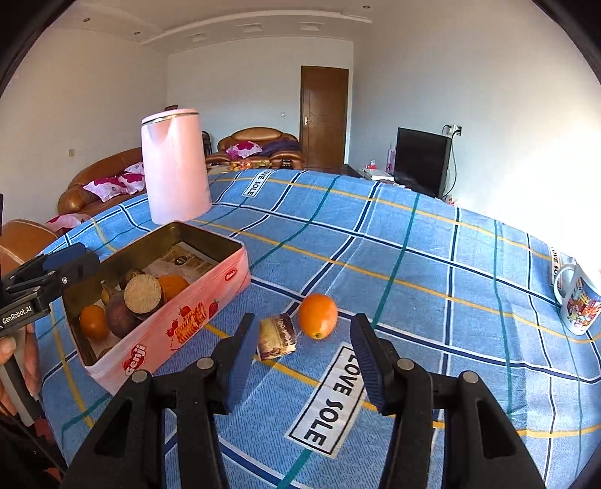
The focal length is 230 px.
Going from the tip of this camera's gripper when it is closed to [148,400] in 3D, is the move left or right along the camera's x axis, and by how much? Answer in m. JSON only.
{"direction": "left", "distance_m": 0.050}

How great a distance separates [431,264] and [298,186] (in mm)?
274

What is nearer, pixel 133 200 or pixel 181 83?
pixel 133 200

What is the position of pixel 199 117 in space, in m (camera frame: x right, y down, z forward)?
(-0.198, -0.270, 0.347)

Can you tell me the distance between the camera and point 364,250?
1.030 feet

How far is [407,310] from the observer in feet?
0.72

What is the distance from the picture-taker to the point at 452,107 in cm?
115.0

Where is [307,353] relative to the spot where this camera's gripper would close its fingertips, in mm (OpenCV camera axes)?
(2, 41, 50)

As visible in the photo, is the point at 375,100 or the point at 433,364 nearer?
the point at 433,364

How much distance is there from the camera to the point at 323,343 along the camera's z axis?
18.8cm

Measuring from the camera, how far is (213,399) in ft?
0.19

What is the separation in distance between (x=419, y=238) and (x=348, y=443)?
295mm

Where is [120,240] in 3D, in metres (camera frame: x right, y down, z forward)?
(-0.345, -0.035, 0.334)

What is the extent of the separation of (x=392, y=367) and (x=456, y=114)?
1.84 meters

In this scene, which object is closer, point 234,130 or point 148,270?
point 148,270

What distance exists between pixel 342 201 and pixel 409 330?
0.832 feet

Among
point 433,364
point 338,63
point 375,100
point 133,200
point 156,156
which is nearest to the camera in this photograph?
point 433,364

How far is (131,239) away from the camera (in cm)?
33.7

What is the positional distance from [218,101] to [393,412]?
464.0 centimetres

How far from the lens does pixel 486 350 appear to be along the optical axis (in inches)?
6.38

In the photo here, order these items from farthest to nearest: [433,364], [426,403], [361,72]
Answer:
[361,72]
[433,364]
[426,403]

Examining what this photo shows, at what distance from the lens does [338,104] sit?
3.61 meters

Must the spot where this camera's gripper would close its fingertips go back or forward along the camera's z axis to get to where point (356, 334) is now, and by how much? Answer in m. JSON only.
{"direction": "back", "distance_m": 0.022}

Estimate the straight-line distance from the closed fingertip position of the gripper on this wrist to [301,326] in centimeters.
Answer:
6.5

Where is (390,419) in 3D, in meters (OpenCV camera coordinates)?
(0.062, 0.115, 0.127)

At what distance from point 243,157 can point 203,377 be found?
138.88 inches

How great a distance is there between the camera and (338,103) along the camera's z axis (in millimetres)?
3595
